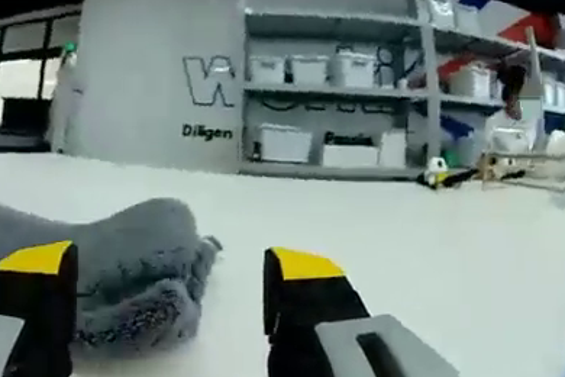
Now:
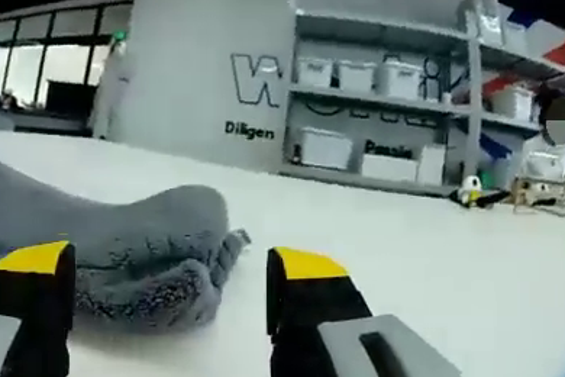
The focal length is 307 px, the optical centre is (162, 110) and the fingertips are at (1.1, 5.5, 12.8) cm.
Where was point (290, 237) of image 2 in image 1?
[265, 237]
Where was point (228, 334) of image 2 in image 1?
[212, 346]
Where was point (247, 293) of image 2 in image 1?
[225, 302]
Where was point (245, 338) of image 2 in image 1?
[229, 349]
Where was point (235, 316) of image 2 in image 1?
[217, 328]
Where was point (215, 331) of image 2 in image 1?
[199, 345]
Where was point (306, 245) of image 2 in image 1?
[298, 245]
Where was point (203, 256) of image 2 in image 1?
[177, 271]
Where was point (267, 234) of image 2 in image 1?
[238, 238]
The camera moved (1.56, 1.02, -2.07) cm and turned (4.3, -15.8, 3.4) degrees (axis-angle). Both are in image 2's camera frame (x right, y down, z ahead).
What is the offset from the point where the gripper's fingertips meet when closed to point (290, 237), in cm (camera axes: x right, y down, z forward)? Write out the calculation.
In image 1: (265, 237)
Lens distortion: too large to triangulate
Estimated depth ≈ 33.0 cm
Right of the camera ≈ 15.6 cm
Down from the camera ≈ 15.5 cm
Offset = (right, down, depth) - fingertips = (15.6, 15.5, 33.0) - (1.1, 5.5, 12.8) = (14.5, 10.0, 20.2) cm
Would closing now pinch that exact spot? no
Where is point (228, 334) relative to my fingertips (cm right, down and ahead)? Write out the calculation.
In image 1: (212, 346)
Lens distortion: too large to triangulate
Estimated depth ≈ 13.9 cm
Right of the camera ≈ 3.7 cm
Down from the camera ≈ 12.9 cm
Offset = (right, down, depth) - fingertips = (3.7, 12.9, 13.9) - (1.1, 5.5, 12.8) = (2.6, 7.4, 1.1) cm
Would closing now pinch that exact spot? no
